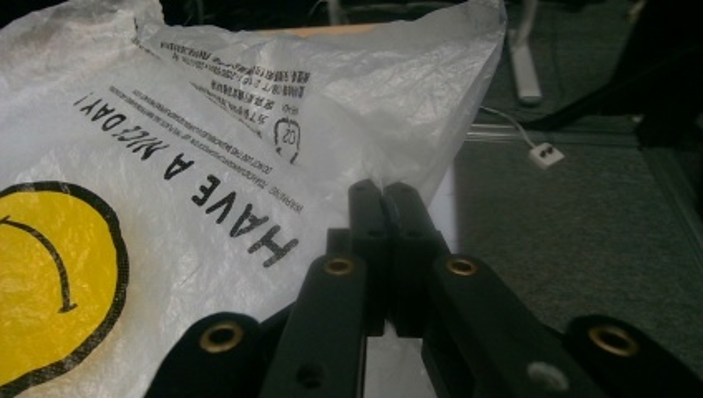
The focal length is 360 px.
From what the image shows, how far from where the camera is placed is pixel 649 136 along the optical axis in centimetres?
112.8

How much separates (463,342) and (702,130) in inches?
53.99

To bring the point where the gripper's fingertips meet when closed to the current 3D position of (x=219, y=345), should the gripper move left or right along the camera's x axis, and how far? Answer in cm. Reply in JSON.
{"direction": "left", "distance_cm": 2.9}

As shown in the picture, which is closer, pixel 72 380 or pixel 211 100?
pixel 72 380

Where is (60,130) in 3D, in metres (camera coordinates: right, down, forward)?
(-0.179, -0.042, 0.221)

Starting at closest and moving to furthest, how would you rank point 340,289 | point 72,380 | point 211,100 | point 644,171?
point 340,289
point 72,380
point 211,100
point 644,171

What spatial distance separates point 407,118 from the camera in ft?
0.470

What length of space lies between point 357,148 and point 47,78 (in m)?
0.244

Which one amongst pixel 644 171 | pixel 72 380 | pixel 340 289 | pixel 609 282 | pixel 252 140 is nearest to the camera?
pixel 340 289

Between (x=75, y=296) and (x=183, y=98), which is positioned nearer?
(x=75, y=296)

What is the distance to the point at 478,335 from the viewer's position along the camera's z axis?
0.055 metres

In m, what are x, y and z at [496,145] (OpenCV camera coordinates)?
(0.492, -0.181, 1.214)

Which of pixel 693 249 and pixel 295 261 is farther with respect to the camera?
pixel 693 249

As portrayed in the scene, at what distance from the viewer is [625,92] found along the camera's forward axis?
3.467 feet

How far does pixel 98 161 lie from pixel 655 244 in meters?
1.211

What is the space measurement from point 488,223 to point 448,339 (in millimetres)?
1037

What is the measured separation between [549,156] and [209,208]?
1217 mm

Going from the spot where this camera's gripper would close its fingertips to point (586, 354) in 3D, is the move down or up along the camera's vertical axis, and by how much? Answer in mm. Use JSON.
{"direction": "down", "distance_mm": 17}

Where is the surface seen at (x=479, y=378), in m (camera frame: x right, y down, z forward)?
(0.019, 0.027, 0.053)

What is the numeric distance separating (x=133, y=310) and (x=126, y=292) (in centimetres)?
1.2

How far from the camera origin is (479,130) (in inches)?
49.85

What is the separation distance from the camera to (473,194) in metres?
1.103

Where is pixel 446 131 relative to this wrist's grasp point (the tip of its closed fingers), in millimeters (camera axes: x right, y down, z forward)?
(28, -32, 26)

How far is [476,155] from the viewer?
1.198 metres

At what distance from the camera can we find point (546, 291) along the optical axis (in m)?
0.900

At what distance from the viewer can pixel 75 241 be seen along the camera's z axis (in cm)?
17.0

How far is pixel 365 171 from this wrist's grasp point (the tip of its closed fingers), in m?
0.041
